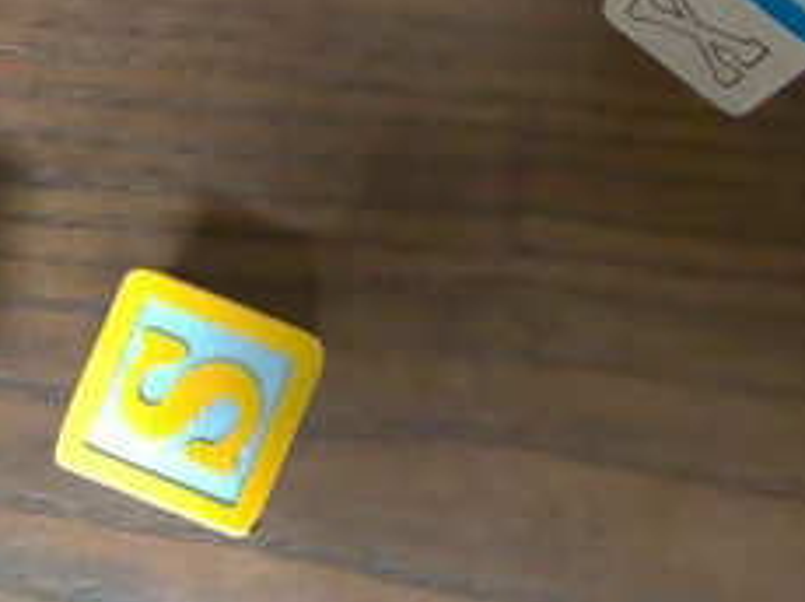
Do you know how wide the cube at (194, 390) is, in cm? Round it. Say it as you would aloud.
three centimetres
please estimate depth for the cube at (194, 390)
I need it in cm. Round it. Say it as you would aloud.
sixteen centimetres
